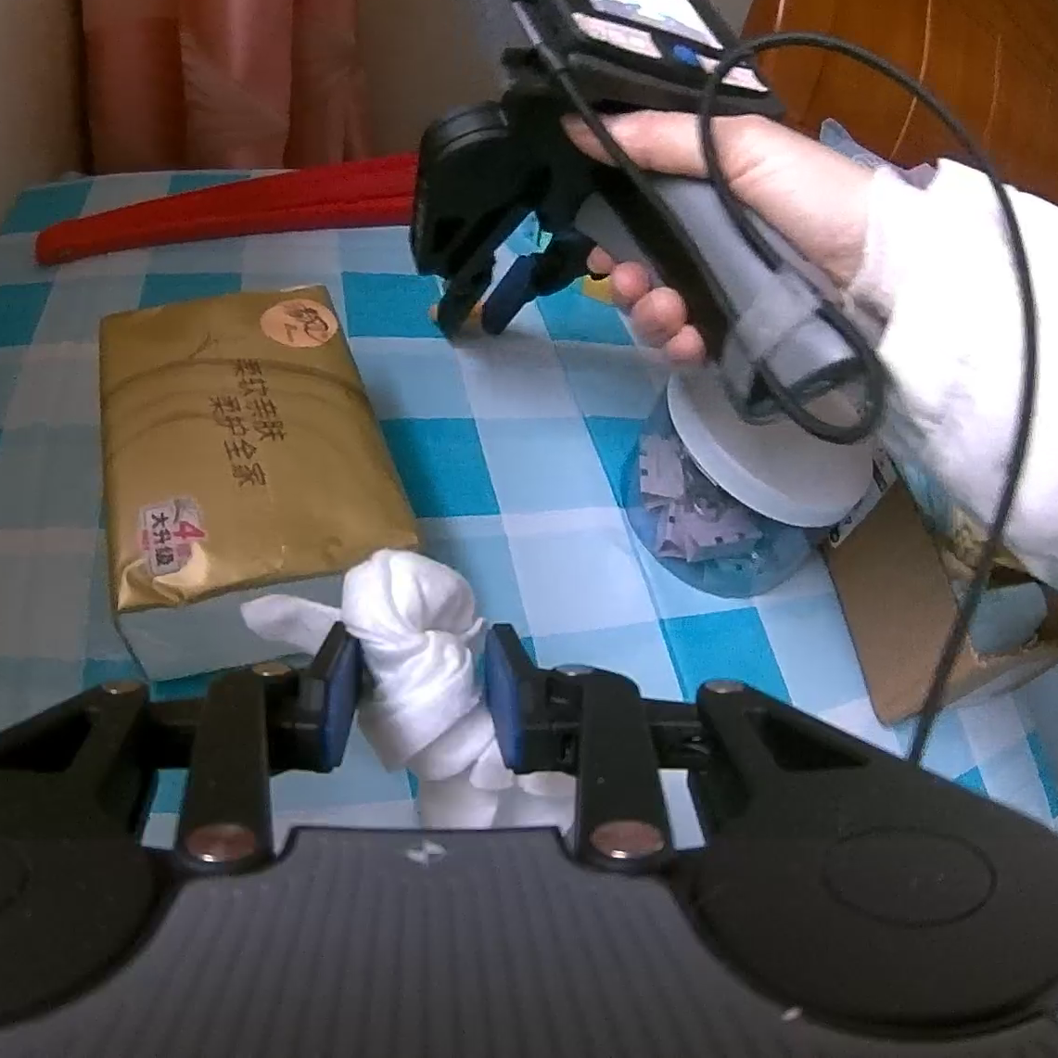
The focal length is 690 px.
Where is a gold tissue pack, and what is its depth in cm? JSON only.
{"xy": [248, 474], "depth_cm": 20.4}
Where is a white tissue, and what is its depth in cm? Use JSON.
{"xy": [414, 620], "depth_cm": 13.5}
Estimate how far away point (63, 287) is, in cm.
33.3
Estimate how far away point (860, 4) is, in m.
0.768
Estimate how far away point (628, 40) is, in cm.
17.0
